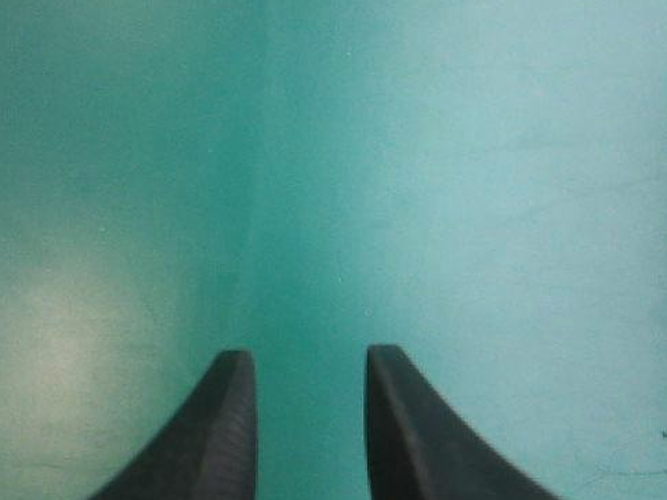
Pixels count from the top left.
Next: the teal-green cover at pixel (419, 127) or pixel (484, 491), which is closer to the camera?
pixel (484, 491)
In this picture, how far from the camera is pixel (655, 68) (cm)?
26.0 cm
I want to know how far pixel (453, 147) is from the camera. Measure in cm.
26.0 cm
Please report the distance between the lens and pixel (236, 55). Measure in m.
0.263 m
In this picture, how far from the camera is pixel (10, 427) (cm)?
25.5 cm
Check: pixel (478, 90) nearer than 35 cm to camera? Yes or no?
yes
